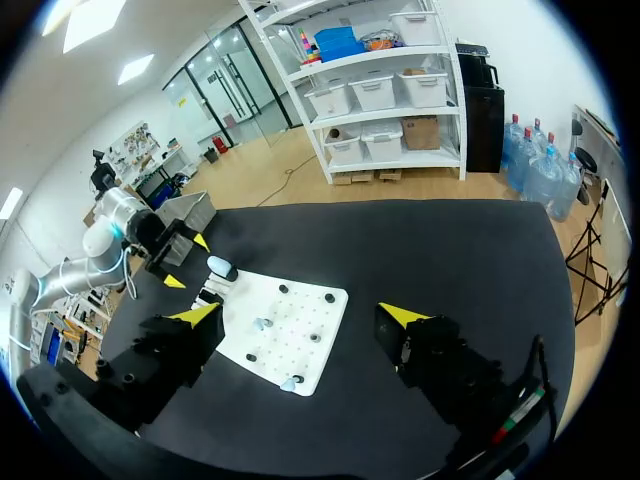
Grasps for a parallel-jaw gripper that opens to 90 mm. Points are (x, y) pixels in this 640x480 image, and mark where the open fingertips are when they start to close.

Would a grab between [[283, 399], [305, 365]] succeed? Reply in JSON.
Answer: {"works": true}

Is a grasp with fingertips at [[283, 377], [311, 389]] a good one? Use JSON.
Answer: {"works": true}

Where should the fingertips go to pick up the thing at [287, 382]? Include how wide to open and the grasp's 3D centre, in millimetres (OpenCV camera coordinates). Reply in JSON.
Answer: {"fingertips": [[284, 378], [309, 388]], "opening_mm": 37, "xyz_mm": [-13, 185, 213]}

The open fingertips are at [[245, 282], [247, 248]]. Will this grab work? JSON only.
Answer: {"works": false, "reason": "misses"}

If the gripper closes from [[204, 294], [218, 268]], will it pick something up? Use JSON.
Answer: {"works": false, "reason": "finger_hits_object"}

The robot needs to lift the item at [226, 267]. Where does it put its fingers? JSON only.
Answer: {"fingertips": [[222, 289], [227, 255]]}

